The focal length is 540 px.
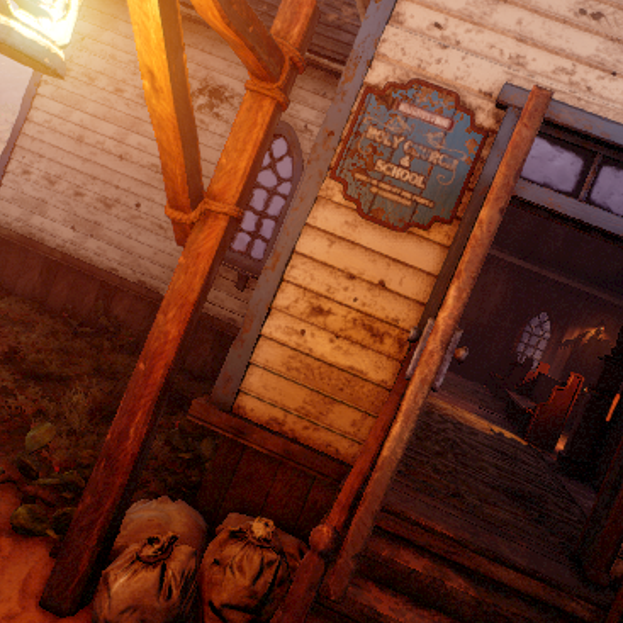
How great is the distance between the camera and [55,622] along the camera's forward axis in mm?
2963

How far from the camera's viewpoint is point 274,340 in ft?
13.0

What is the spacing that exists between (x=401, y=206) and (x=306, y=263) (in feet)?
2.58

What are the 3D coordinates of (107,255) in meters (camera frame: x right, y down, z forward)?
(-3.00, -0.83, 8.86)

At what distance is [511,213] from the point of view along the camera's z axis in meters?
15.9

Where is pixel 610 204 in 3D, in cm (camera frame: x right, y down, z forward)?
(844, -302, 1429)

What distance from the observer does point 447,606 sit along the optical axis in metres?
2.93

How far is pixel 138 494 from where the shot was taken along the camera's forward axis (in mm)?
4384

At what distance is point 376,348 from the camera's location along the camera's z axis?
3777 millimetres

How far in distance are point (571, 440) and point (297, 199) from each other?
17.5 ft

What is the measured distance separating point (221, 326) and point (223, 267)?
2.92 feet

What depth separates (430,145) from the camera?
146 inches

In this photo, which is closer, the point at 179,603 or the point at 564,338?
the point at 179,603

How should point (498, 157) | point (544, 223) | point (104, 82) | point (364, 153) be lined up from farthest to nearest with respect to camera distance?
point (544, 223), point (104, 82), point (364, 153), point (498, 157)

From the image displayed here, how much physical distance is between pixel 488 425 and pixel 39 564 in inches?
256

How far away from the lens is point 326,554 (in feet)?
7.14

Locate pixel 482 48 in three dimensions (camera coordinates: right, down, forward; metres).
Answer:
(1.20, -1.82, 3.68)

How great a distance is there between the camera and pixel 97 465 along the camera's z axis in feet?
9.70

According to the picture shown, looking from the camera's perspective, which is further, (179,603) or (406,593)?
(406,593)

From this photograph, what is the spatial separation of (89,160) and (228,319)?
3.29 m

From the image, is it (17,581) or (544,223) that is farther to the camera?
(544,223)

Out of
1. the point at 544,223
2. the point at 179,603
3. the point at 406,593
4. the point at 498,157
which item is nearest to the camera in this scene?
the point at 179,603

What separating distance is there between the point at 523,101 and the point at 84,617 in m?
3.97
